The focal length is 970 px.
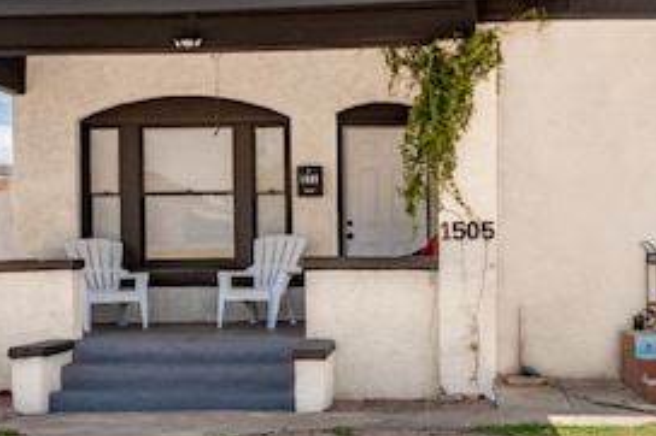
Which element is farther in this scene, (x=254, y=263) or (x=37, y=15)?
(x=254, y=263)

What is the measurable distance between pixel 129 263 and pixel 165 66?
2201 mm

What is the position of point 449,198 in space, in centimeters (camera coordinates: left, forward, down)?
(-101, 801, -16)

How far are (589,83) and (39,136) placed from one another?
588 cm

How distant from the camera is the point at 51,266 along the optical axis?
28.7 feet

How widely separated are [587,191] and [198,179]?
4.30 m

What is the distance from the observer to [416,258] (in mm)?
8216

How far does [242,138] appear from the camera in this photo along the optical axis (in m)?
10.9

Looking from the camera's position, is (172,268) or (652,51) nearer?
(652,51)

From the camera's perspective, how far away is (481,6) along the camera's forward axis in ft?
28.7

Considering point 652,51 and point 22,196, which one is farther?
point 22,196

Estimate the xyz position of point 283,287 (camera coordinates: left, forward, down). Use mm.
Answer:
(445, 10023, 720)

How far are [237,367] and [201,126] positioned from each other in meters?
3.47

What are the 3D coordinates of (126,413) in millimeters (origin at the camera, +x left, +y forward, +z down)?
(1644, 8116, 1611)

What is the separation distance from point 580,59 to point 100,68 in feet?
16.9

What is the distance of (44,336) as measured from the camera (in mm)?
8741

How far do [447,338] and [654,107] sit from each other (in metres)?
3.22

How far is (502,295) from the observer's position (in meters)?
9.42

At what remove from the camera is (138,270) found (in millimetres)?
10949

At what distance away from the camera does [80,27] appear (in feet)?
28.6

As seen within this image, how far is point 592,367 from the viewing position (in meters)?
9.28
